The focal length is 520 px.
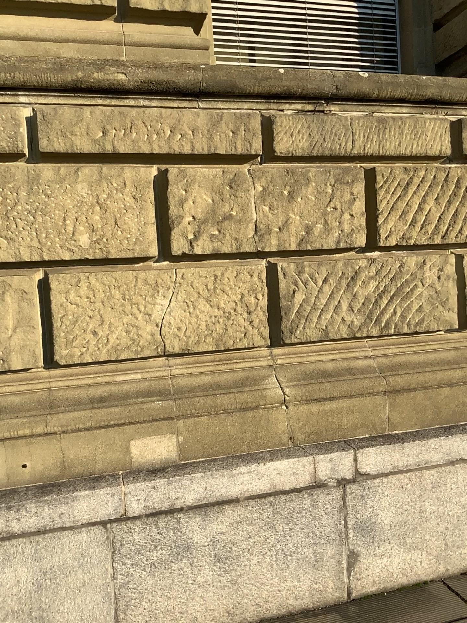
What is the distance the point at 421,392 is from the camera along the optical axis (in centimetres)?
291

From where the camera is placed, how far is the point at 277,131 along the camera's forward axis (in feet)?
8.99

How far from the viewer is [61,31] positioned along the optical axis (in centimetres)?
259

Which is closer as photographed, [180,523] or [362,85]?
[180,523]

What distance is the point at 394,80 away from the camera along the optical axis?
9.45ft

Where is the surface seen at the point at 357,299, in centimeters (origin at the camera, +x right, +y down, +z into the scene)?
(70, -3, 291)

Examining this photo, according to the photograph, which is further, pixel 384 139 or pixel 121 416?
pixel 384 139

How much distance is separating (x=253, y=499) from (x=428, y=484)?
98 centimetres

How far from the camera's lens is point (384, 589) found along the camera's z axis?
107 inches

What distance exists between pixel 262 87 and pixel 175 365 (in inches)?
60.1

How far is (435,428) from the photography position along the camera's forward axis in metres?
2.92

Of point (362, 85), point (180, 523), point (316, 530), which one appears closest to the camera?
point (180, 523)

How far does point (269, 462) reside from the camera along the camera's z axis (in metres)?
2.54

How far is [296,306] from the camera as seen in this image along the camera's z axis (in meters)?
2.84

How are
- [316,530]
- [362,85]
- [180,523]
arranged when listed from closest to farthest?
[180,523]
[316,530]
[362,85]

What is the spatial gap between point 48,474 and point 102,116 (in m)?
1.71

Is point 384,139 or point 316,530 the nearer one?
point 316,530

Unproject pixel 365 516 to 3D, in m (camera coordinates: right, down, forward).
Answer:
(0.68, 1.09, 2.67)

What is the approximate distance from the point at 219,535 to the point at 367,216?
183 cm

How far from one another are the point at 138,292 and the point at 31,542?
122cm

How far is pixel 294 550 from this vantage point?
2.58 meters

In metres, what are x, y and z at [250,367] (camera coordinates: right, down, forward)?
(0.10, 0.33, 2.75)

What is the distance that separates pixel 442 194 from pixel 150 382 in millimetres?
1970
